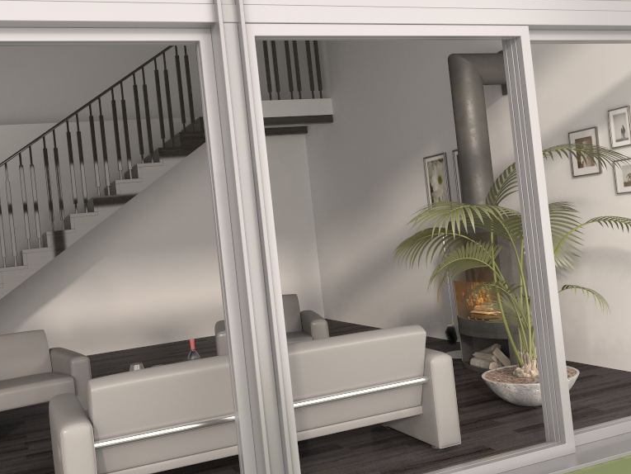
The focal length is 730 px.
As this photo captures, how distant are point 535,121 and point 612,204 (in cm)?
206

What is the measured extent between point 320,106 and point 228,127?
6.64 m

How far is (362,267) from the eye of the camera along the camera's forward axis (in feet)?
30.7

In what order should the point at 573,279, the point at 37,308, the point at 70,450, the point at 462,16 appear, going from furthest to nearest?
the point at 37,308
the point at 573,279
the point at 462,16
the point at 70,450

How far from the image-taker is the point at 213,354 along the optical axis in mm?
8321

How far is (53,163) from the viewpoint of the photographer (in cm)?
920

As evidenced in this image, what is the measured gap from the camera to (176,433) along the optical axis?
352cm

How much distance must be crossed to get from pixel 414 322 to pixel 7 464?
480cm

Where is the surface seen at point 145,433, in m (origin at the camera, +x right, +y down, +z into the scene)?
(-0.80, 0.93, 3.46)

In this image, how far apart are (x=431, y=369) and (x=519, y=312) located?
3.75 feet

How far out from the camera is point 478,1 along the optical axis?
3652 millimetres

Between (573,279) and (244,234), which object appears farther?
(573,279)

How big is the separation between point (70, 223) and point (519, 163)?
5.92 metres

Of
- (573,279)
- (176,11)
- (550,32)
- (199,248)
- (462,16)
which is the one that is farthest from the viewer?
(199,248)

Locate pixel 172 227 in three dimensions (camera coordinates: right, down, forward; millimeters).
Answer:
(-1924, -128, 9789)

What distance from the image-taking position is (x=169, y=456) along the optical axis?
11.7ft

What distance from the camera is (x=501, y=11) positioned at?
3.70m

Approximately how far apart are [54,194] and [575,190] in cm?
634

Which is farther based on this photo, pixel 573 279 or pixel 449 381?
pixel 573 279

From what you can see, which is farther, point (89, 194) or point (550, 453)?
point (89, 194)

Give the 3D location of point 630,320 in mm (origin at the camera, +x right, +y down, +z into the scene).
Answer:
(2310, 613, 5461)

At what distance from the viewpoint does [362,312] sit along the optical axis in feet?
31.1

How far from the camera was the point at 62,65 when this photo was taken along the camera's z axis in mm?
10232
